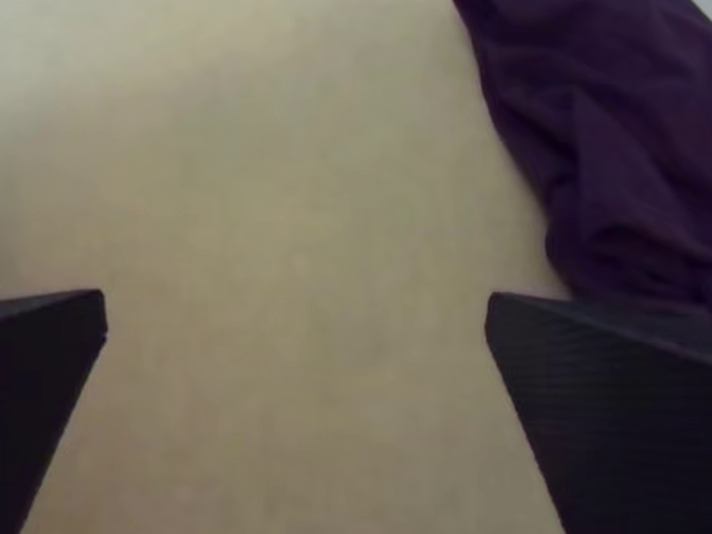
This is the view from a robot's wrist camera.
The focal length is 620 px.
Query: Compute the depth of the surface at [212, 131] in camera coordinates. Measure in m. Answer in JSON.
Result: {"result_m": 0.296}
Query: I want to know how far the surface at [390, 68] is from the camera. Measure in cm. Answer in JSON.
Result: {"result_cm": 33.5}
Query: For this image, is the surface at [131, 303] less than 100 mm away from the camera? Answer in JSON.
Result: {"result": false}
